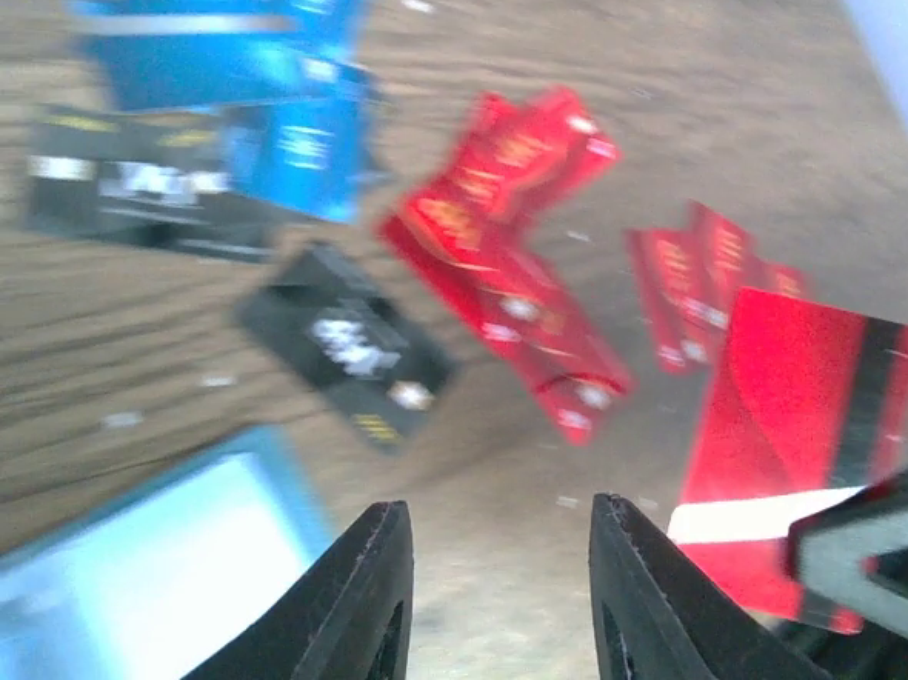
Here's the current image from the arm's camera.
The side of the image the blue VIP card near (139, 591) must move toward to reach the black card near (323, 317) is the right.
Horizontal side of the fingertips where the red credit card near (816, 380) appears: right
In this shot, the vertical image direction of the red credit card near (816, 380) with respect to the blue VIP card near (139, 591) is up.
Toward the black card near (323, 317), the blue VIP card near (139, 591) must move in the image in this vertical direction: up.
